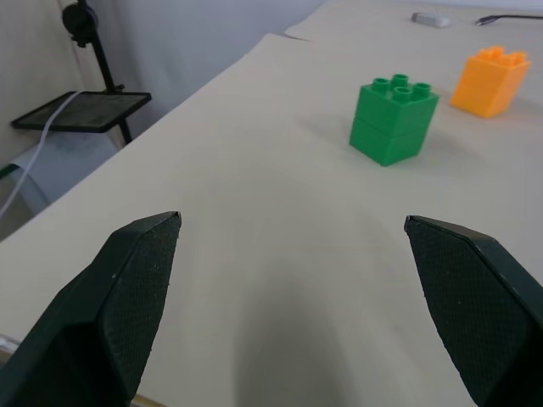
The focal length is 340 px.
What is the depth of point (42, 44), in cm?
79.4
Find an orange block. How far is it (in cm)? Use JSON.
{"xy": [493, 75], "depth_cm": 23.4}
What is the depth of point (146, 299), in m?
0.075
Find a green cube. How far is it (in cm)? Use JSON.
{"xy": [396, 106], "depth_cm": 18.2}
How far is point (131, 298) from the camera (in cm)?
6.8
